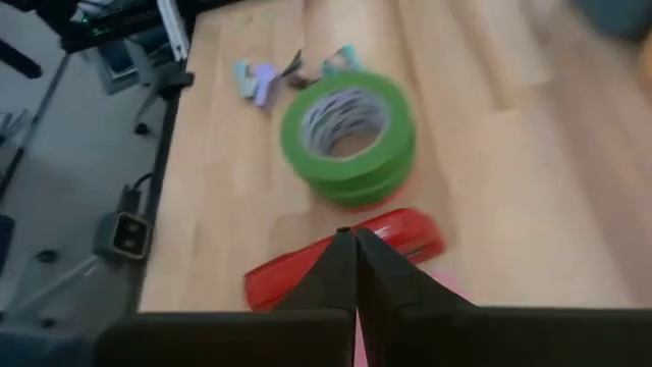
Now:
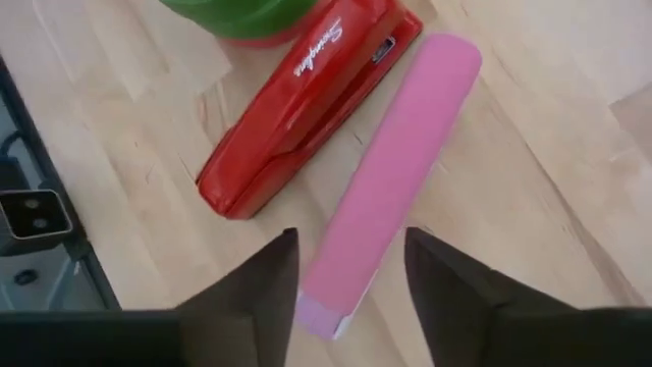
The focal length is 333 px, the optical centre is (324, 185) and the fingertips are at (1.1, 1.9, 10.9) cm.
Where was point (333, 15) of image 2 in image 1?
[387, 222]
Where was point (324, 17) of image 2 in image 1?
[380, 220]
